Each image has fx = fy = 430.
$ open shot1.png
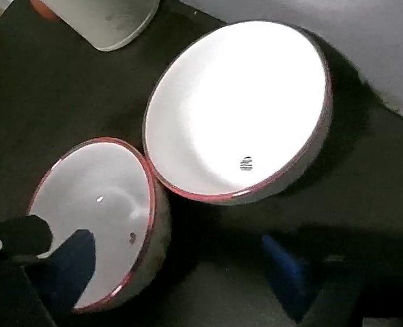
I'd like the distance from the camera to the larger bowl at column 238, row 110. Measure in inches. 6.6 inches
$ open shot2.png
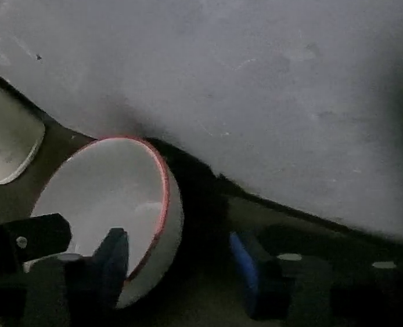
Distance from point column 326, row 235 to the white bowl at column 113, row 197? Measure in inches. 3.9 inches
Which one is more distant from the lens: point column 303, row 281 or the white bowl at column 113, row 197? the white bowl at column 113, row 197
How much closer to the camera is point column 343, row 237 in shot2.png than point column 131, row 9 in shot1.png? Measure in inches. 4.4 inches
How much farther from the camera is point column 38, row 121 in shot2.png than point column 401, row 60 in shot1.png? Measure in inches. 7.4 inches
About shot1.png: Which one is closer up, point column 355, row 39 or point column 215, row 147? point column 355, row 39
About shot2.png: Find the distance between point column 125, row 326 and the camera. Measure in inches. 7.2 inches
